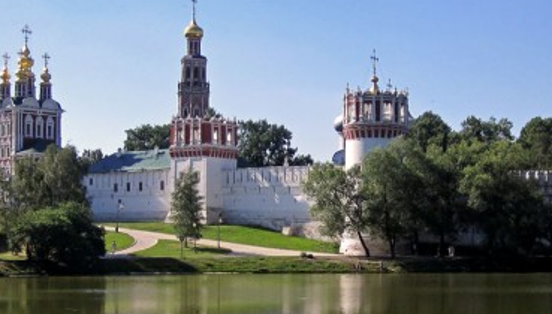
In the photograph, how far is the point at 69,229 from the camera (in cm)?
5276

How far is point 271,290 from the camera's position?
41.7m

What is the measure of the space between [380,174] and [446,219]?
394 cm

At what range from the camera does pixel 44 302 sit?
34.8 m

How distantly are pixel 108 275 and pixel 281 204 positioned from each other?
2736 centimetres

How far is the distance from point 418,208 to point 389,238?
2508mm

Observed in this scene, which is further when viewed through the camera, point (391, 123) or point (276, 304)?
point (391, 123)

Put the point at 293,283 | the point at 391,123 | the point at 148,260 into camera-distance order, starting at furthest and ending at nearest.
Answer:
the point at 391,123 → the point at 148,260 → the point at 293,283

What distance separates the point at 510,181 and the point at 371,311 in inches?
1165

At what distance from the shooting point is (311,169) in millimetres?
63200

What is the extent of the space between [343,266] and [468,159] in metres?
8.89

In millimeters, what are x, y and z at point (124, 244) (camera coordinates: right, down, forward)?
(-8005, 4640, 66894)

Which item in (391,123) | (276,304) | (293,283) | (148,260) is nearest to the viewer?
(276,304)

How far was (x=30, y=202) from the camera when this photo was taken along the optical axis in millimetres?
64769

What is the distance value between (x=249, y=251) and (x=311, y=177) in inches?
216

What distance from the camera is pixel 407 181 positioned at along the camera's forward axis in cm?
5926

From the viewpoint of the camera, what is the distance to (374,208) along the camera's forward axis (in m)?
59.6

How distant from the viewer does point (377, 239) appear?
63873mm

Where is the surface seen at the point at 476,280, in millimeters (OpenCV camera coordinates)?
(7699, 4731, 48055)

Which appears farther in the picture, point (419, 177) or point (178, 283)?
point (419, 177)

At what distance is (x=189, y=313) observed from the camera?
3105cm

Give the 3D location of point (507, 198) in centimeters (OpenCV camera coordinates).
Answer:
(1077, 190, 5828)

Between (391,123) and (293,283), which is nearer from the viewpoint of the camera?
(293,283)
